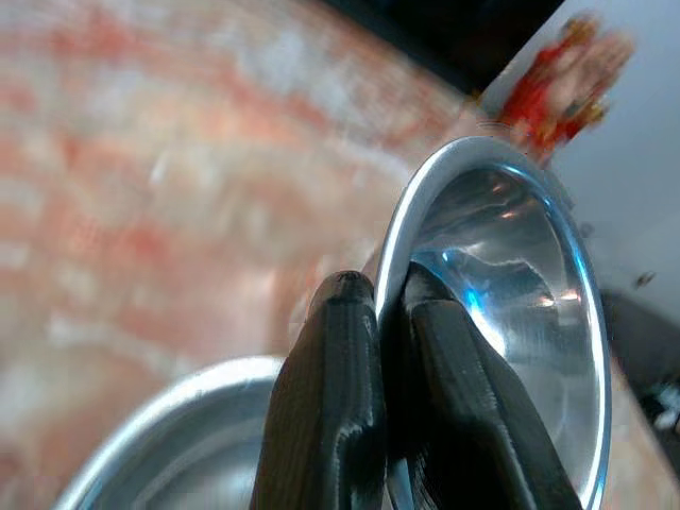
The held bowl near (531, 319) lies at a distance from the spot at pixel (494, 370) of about 0.121 meters.
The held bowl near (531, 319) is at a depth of 0.172 meters.
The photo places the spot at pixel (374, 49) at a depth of 0.757 meters.
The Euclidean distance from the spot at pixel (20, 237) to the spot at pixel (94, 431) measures 0.107 meters.
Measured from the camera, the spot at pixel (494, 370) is 0.064 meters away.
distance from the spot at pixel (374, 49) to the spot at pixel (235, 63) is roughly 0.391 meters
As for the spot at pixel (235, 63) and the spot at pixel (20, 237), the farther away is the spot at pixel (235, 63).
